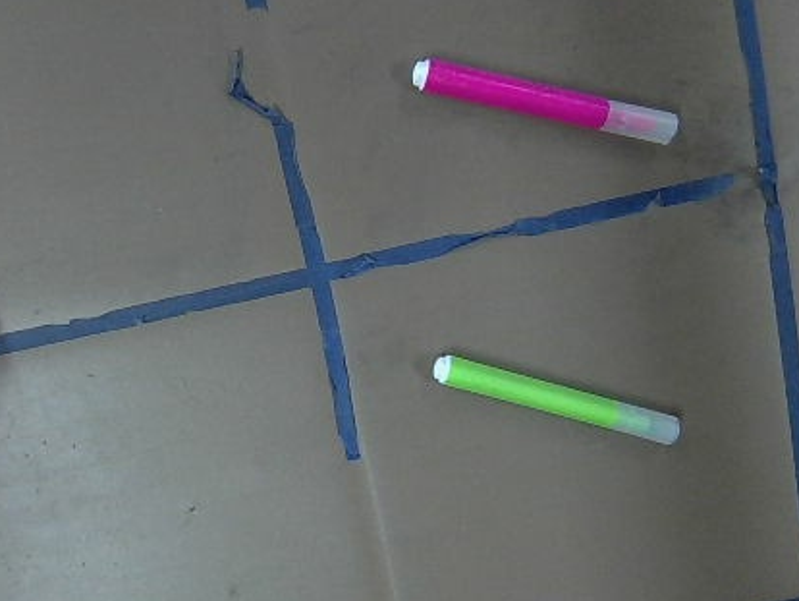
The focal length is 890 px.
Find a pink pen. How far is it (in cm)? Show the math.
Position in the image: (439, 76)
Endpoints: (413, 71), (677, 129)
Size in pixels = √((677 - 413)² + (129 - 71)²) = 270 px
Actual size ≈ 13.5 cm
Distance from the camera = focal length × actual size / size in pixels = 890 × 13.5 / 270 = 44.5 cm
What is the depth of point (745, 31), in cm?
44.7
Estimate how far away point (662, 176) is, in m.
0.459
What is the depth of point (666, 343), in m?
0.473
